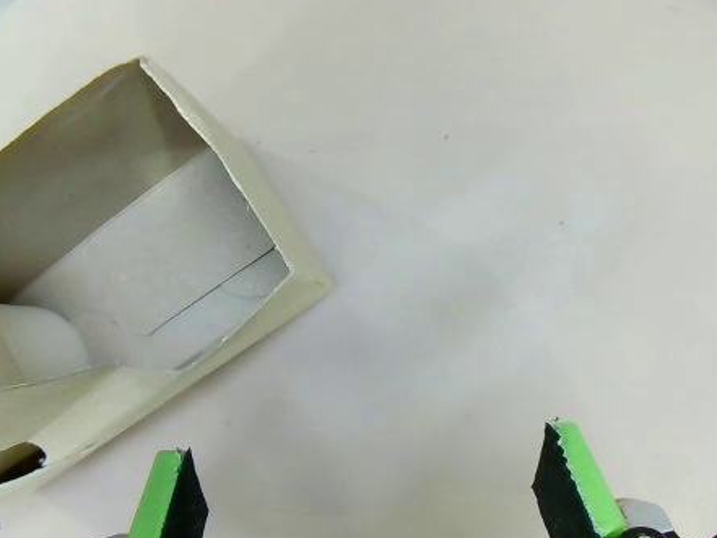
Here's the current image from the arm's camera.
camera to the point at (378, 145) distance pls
251 millimetres
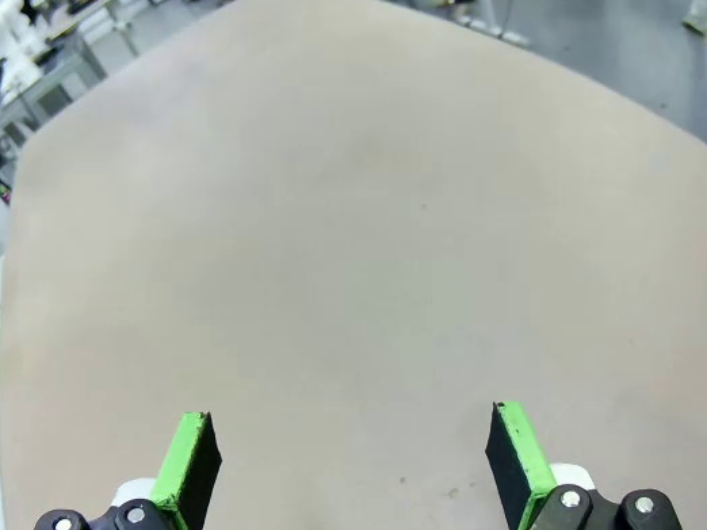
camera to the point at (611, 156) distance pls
324 millimetres
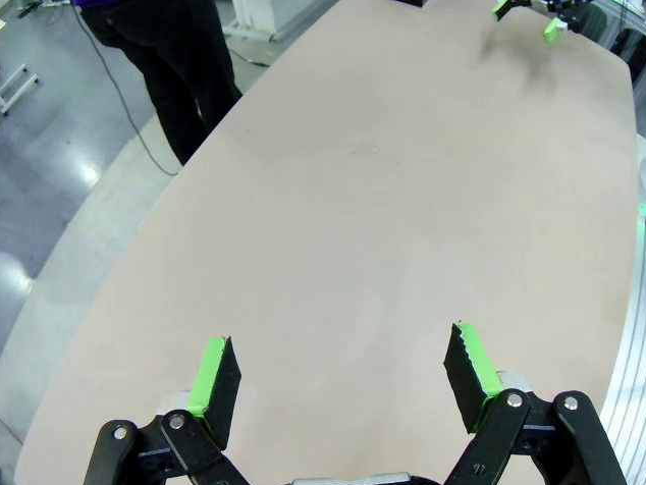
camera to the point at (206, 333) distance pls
385 millimetres
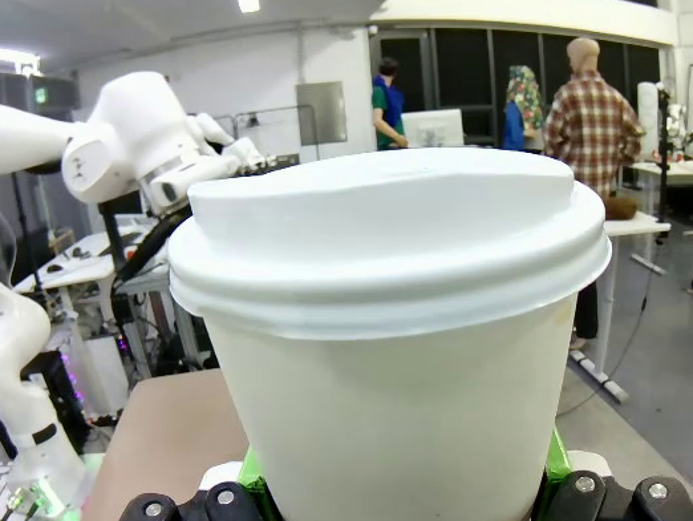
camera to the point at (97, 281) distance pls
2171 millimetres
